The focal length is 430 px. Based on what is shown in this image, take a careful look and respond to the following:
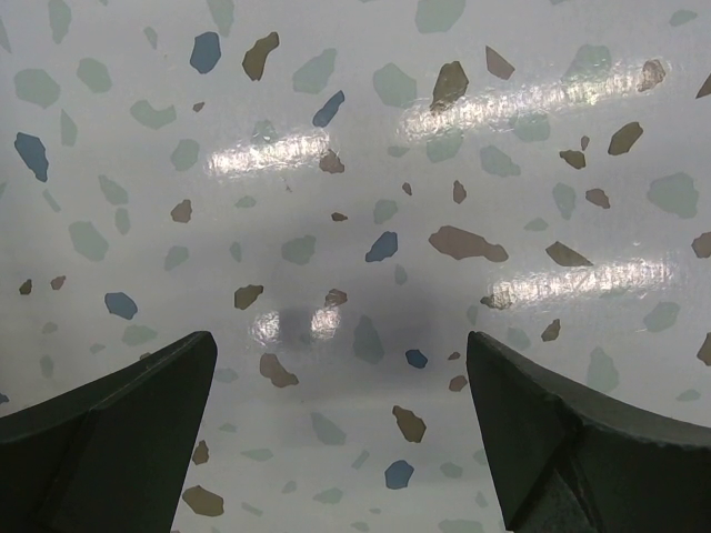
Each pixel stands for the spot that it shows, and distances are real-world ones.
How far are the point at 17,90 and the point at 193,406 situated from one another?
0.157m

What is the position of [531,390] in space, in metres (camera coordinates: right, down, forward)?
(0.037, 0.026, 0.094)

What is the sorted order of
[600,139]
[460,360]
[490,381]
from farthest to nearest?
[460,360], [600,139], [490,381]

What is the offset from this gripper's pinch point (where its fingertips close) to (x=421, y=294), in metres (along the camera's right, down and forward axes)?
(0.032, -0.014, 0.029)

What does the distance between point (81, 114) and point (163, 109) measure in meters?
0.037

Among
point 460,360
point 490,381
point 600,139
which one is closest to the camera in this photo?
point 490,381

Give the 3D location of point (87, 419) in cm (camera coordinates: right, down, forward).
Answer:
(-5.1, 2.7, 7.9)

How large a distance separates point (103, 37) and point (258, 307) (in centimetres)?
12.5

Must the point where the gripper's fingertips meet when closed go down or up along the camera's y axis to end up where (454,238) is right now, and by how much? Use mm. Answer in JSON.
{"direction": "up", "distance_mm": 37}

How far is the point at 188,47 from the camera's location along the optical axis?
16.8cm

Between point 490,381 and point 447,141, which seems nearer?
point 490,381

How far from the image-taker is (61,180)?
0.184m

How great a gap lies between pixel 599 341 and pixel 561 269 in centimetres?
3.4

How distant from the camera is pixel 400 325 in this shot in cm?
18.1

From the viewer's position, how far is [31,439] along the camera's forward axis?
0.215ft

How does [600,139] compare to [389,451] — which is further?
[389,451]

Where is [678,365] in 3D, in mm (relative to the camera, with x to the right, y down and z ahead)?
(127, 39, 172)

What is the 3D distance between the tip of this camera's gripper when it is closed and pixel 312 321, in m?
0.039

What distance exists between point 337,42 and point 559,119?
8.8cm

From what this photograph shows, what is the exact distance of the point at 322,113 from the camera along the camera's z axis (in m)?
0.168

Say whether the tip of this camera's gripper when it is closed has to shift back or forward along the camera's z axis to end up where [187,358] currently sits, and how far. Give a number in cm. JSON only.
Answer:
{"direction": "back", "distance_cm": 2.4}

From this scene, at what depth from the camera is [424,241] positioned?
17.3 centimetres

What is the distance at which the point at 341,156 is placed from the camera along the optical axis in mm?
170

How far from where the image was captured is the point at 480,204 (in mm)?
169

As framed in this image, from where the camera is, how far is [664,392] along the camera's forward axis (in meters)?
0.175

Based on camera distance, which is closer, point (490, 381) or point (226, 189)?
point (490, 381)

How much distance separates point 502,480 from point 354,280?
0.093 meters
